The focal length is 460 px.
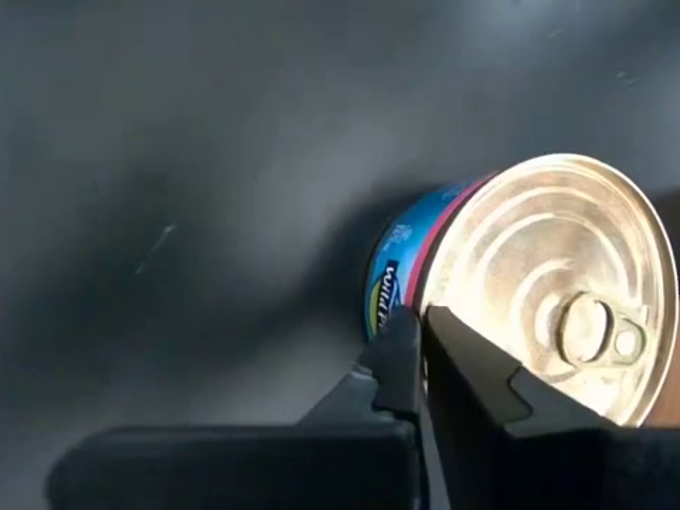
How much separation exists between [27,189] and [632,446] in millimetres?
128

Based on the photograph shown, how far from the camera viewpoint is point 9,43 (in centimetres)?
10.9

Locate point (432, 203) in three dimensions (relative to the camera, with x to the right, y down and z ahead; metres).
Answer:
(0.026, -0.014, 0.124)

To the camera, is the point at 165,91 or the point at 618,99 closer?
the point at 165,91

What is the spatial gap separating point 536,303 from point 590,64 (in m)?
0.104

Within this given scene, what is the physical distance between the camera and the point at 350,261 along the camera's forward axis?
13.8 centimetres

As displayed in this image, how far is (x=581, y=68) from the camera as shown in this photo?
0.528 feet

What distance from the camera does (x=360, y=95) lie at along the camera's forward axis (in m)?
0.135

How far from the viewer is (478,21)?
0.480 ft

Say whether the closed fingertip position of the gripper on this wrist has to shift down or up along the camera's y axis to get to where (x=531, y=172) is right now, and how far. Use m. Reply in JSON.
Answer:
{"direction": "up", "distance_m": 0.040}

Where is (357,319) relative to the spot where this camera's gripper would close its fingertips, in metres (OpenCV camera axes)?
(-0.012, 0.001, 0.031)

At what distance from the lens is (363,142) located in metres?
0.137

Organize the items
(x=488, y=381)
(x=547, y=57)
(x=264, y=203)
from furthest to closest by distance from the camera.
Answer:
(x=547, y=57) > (x=264, y=203) > (x=488, y=381)

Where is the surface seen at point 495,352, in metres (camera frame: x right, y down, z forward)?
(0.027, 0.017, 0.077)

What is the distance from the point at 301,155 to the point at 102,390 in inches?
3.19

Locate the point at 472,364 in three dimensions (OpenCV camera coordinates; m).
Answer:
(0.022, 0.018, 0.073)

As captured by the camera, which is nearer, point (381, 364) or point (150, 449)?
point (150, 449)

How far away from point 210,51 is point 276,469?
0.116 meters

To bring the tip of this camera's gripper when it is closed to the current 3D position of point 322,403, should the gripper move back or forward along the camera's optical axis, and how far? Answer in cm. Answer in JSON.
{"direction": "back", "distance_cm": 4.4}

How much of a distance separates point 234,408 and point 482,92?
4.94 inches

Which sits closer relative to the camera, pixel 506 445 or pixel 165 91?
pixel 506 445

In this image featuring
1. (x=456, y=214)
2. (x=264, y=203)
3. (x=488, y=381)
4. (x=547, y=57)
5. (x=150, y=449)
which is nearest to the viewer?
(x=150, y=449)

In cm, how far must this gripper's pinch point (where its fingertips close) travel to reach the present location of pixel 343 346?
3.6

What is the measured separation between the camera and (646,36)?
0.170 meters

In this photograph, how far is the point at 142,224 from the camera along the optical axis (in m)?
0.120

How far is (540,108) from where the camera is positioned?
0.156 meters

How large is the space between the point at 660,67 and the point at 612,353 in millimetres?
128
